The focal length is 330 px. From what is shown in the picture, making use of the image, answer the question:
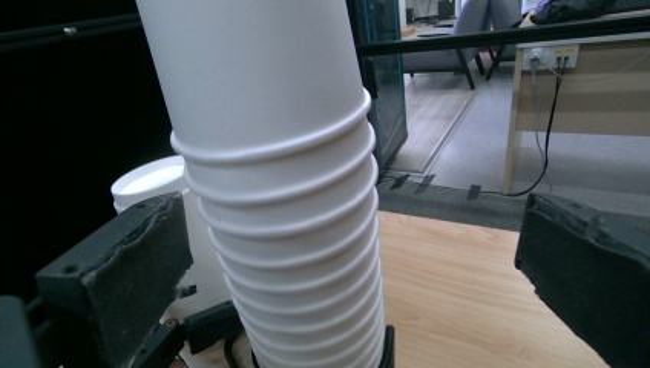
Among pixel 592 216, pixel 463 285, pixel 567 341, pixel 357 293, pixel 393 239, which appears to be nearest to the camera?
pixel 592 216

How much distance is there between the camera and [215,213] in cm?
13.6

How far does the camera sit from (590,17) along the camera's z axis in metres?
1.162

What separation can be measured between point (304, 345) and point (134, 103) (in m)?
1.102

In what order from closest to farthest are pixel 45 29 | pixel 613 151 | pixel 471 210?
pixel 45 29
pixel 471 210
pixel 613 151

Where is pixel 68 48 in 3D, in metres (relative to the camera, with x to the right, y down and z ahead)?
(-0.680, -0.360, 0.878)

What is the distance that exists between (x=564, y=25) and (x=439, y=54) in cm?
229.0

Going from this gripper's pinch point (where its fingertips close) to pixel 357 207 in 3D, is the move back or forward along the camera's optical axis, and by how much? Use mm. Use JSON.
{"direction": "forward", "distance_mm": 29}

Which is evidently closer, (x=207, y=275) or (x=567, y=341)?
(x=207, y=275)

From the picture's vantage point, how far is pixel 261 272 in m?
0.143

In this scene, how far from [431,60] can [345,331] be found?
3.312 meters

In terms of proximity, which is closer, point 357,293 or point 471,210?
point 357,293

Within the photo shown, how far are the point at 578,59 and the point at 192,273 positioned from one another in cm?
151.1

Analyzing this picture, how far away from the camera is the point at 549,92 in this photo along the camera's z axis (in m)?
1.305

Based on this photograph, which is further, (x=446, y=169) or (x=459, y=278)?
(x=446, y=169)

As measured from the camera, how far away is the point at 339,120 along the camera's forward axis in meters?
0.124

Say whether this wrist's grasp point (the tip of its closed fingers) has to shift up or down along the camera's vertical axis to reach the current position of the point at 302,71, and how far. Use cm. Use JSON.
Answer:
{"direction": "up", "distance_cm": 4.4}

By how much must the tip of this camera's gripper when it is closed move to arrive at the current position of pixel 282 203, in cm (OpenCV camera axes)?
(-2.4, 0.1, 1.4)

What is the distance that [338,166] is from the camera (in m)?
0.128

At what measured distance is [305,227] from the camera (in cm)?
13.0

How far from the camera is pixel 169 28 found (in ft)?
0.349

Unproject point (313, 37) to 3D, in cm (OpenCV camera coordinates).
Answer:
(-0.3, -4.8, 11.0)

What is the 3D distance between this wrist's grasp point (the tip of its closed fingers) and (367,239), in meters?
0.048

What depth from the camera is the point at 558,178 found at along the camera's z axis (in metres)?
1.659

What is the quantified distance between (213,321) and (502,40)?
1100 millimetres

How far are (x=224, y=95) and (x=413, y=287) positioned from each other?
1.221ft

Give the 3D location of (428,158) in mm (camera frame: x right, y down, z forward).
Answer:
(647, -155, 2066)
